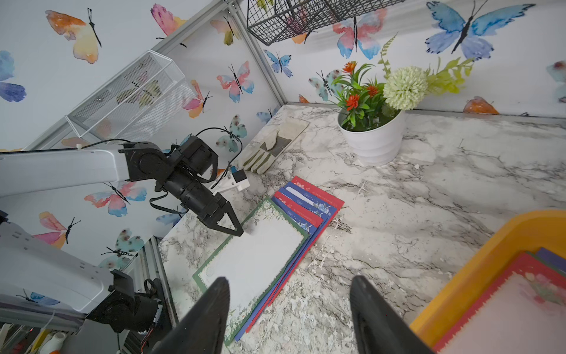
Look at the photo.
1. how far forward along the tool axis is the potted flower relative to the finger tips
Roughly is fine.
approximately 316 mm
2. Figure out whether the potted flower lies left or right of the hand.
right
3. To line the tool tip up with the potted flower, do you move up or down in the image?
up
